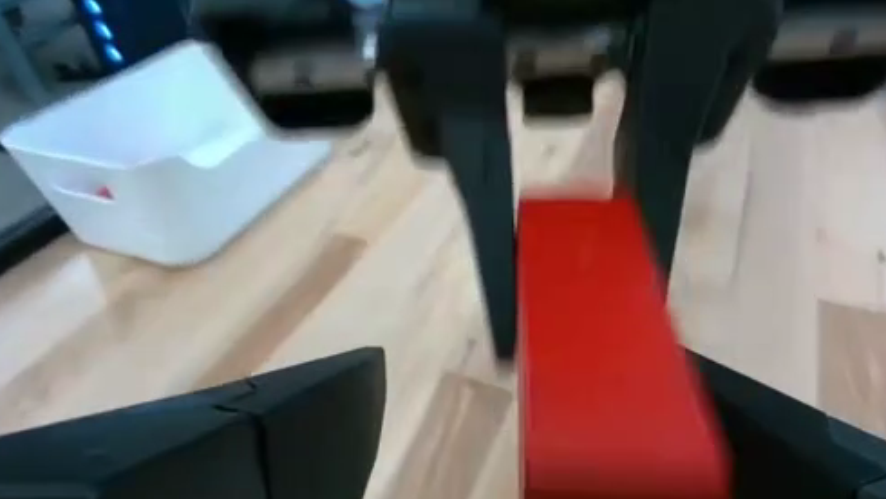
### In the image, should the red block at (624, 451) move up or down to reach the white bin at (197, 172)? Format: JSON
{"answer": "up"}

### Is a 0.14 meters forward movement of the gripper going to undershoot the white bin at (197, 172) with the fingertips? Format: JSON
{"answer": true}

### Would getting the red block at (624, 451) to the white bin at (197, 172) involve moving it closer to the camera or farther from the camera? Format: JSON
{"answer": "farther"}

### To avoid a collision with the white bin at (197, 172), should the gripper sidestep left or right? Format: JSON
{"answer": "right"}

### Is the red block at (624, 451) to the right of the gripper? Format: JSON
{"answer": true}

